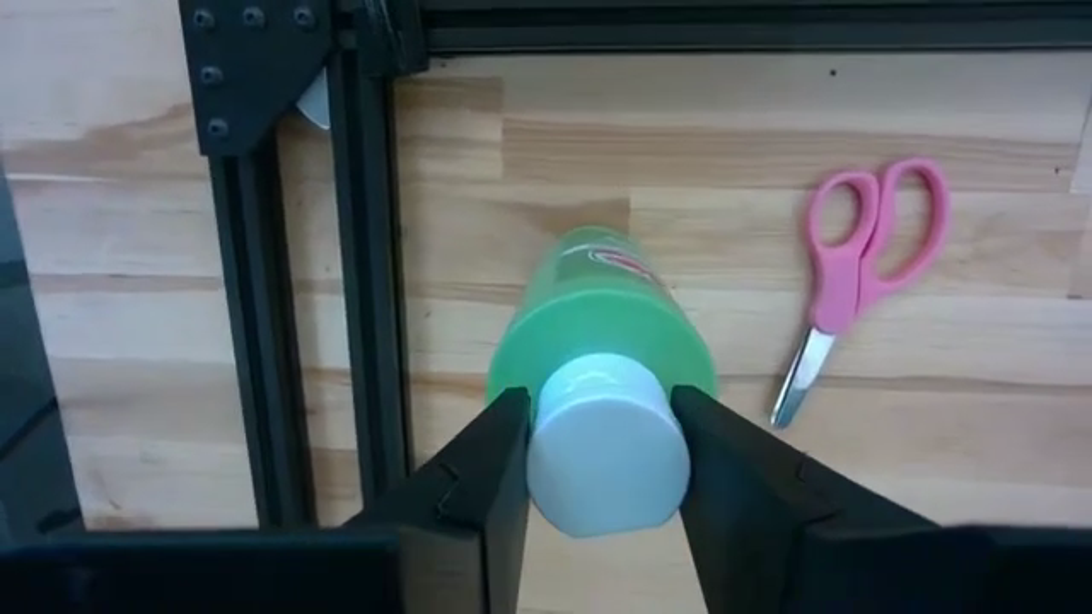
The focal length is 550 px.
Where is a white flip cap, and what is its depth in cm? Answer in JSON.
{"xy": [608, 457], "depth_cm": 8.8}
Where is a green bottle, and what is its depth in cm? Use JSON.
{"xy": [601, 348], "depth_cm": 11.1}
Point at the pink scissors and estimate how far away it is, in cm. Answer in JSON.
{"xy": [850, 287], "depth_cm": 23.5}
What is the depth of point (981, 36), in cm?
20.4
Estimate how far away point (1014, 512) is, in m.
0.255
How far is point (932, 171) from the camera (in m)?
0.222
